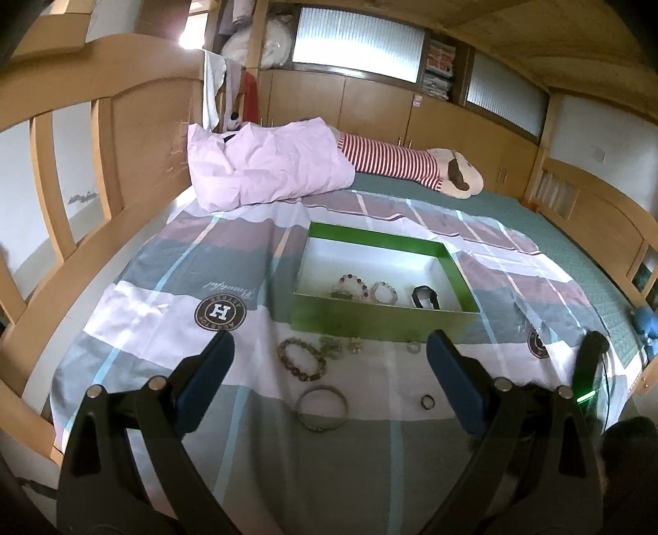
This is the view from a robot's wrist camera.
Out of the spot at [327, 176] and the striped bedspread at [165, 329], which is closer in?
The striped bedspread at [165, 329]

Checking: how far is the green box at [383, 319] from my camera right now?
32.9 cm

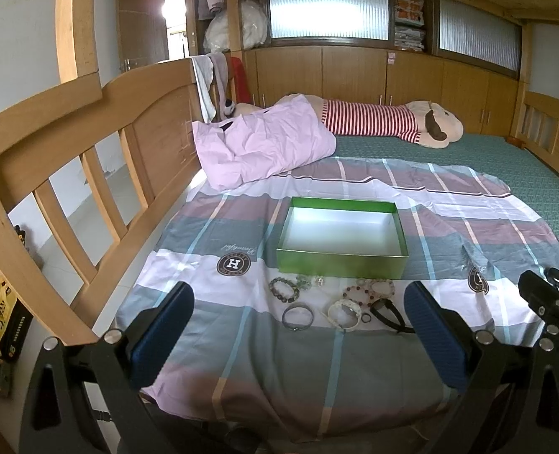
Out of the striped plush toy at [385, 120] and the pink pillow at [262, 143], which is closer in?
The pink pillow

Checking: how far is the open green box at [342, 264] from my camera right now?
51.7 cm

